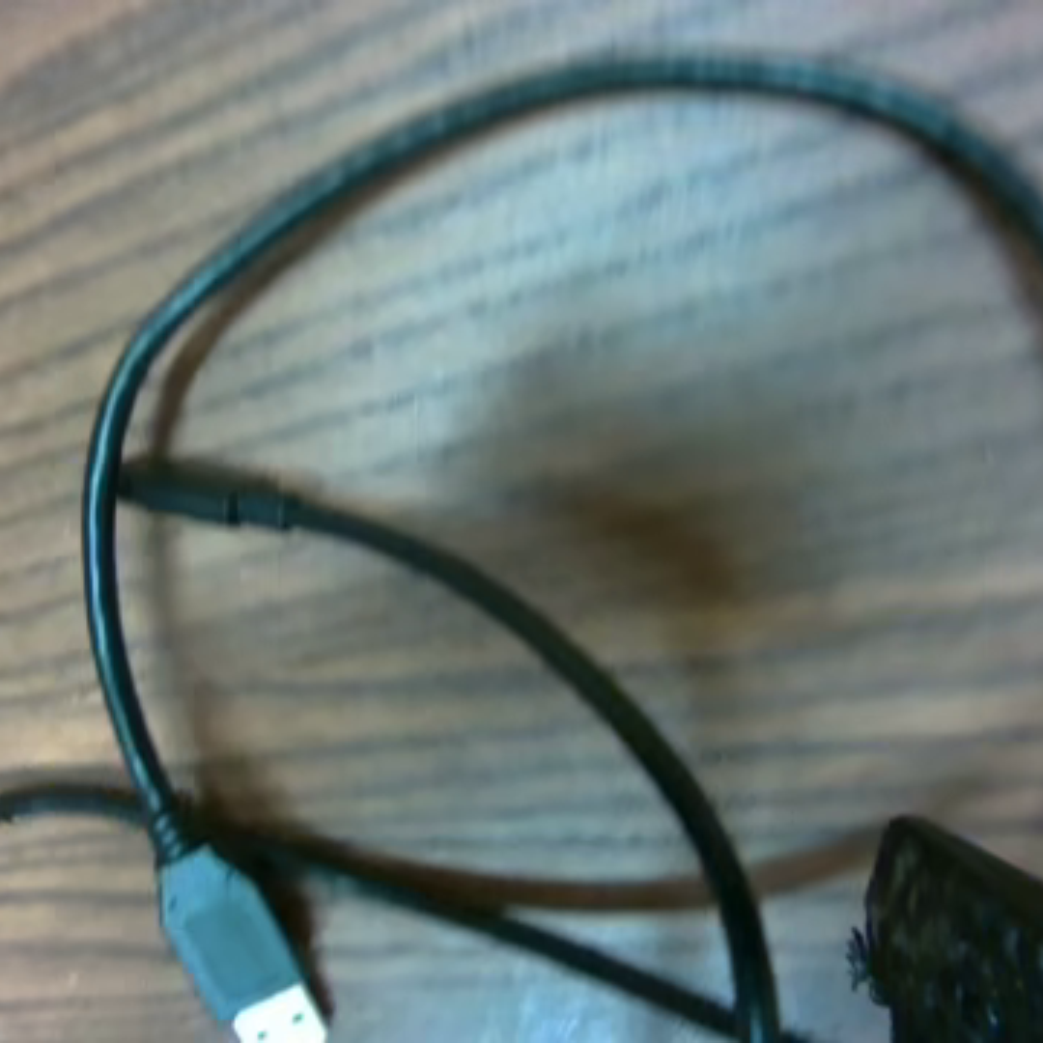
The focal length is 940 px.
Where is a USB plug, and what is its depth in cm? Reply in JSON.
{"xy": [224, 928], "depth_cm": 14.3}
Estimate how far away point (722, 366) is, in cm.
13.0
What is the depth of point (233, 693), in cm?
15.0
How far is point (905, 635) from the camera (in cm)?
12.9
